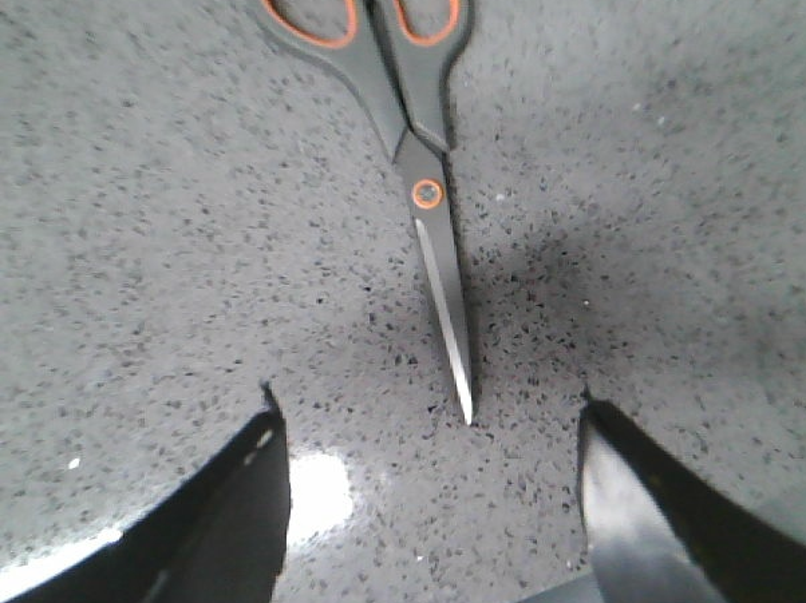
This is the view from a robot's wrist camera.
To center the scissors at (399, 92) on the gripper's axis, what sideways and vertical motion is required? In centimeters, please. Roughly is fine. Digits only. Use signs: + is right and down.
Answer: -1, -5
